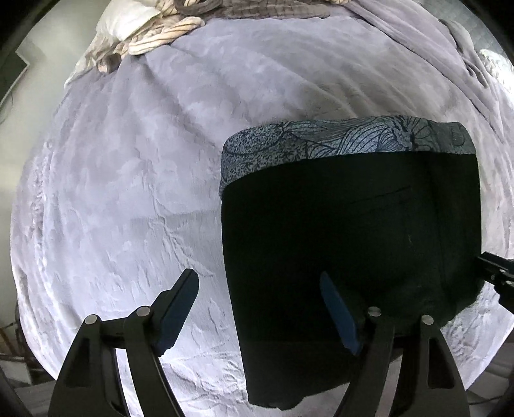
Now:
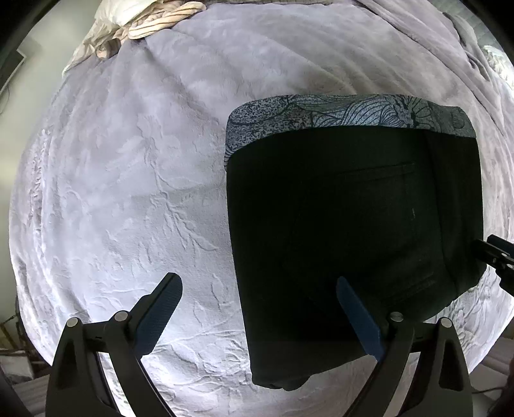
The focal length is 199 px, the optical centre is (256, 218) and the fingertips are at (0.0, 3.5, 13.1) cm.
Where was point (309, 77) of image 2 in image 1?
[306, 97]
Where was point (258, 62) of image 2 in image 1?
[255, 81]
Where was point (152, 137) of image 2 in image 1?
[149, 160]
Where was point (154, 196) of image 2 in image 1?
[152, 220]
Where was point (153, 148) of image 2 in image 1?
[150, 171]
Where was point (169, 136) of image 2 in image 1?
[166, 159]
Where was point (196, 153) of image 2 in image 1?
[193, 178]
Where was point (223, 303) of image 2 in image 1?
[220, 327]
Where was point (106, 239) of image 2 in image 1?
[105, 260]
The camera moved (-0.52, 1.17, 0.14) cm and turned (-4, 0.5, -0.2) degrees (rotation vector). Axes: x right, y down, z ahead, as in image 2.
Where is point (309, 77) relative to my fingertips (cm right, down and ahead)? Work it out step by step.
Match in image 1: (306, 97)
Lens distortion: too large to triangulate
Depth: about 18.7 cm
Right of the camera: about 6.3 cm
Down from the camera: about -16.9 cm
Offset = (right, down, depth) - fingertips = (6.3, -16.9, 18.7) - (0.0, 3.5, 13.1) = (6.3, -20.4, 5.6) cm
If I closed now, would that point be between the fingertips? no
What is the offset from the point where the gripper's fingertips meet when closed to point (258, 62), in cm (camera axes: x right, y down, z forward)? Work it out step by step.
Match in image 1: (255, 81)
Lens distortion: too large to triangulate
Depth: about 19.4 cm
Right of the camera: about 0.3 cm
Down from the camera: about -19.8 cm
Offset = (right, down, depth) - fingertips = (0.3, -19.8, 19.4) - (0.0, 3.5, 13.1) = (0.3, -23.3, 6.3) cm
If I closed now, would that point be between the fingertips? no
